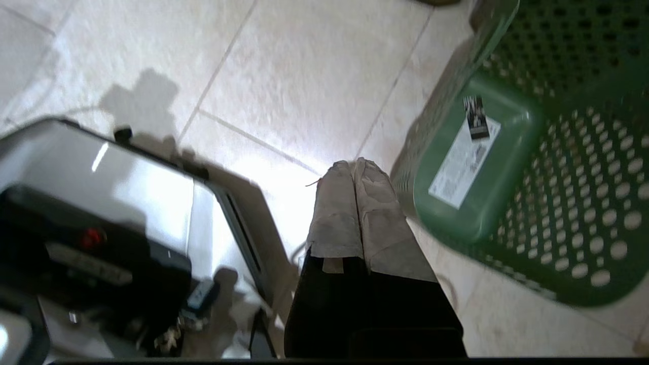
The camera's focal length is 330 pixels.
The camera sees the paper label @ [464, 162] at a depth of 68.8 cm.
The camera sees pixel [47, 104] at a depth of 68.6 cm.
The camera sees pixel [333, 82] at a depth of 69.1 cm.
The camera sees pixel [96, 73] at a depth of 68.9 cm.
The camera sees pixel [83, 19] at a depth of 69.5 cm.
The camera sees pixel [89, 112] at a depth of 68.5 cm.
